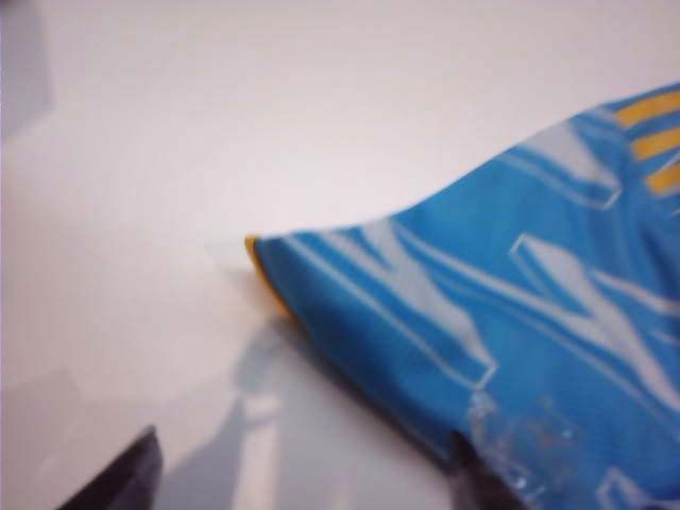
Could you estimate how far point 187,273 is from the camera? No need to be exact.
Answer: around 20 cm
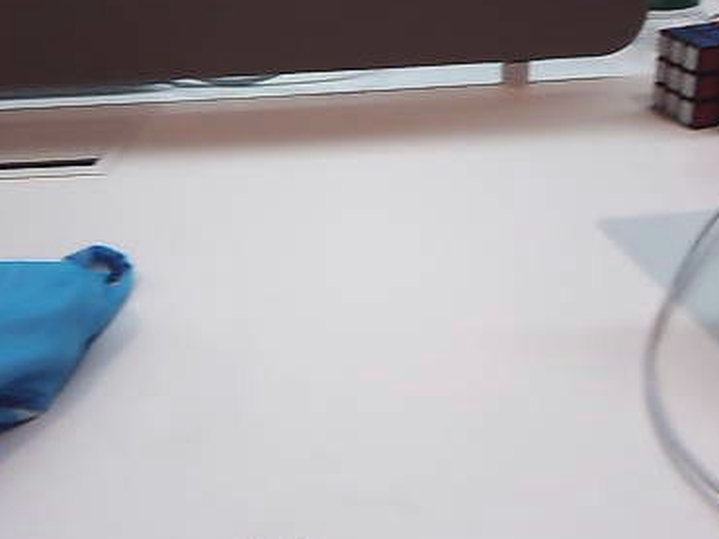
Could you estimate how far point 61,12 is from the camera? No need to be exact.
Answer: around 70 cm
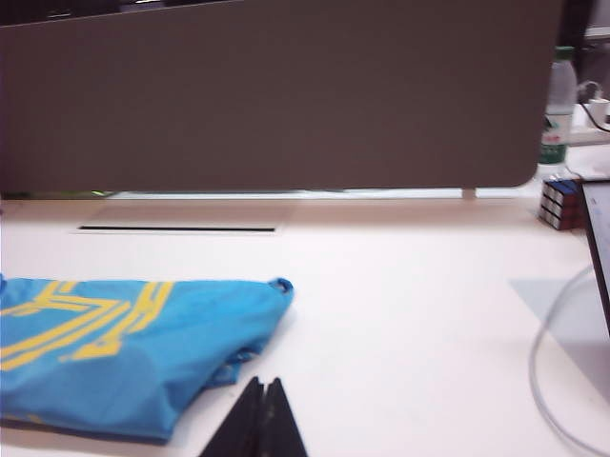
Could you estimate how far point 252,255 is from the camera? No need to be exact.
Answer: around 65 cm
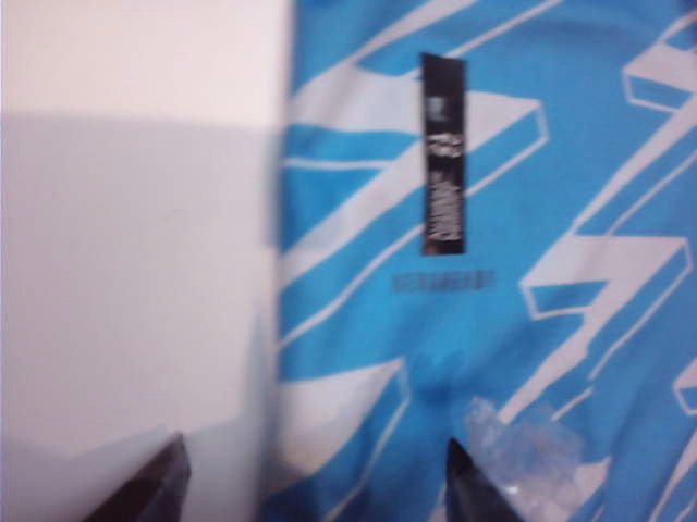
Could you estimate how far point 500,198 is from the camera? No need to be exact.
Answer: around 14 cm
